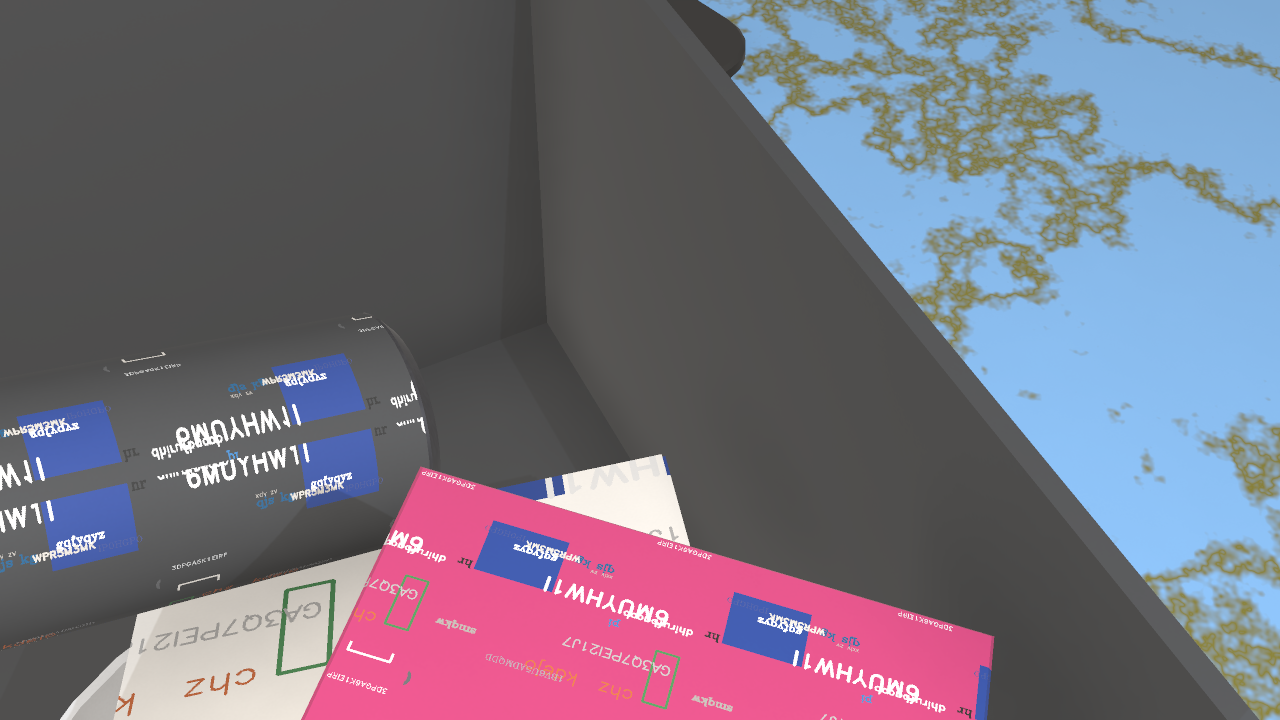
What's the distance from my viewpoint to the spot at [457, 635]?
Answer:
approx. 11.7 inches
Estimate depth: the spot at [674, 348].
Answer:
approx. 18.8 inches
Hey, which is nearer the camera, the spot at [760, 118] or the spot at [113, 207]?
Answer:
the spot at [760, 118]
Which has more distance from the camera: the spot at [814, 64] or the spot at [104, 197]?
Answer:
the spot at [814, 64]
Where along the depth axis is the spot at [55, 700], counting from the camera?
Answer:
approx. 19.8 inches
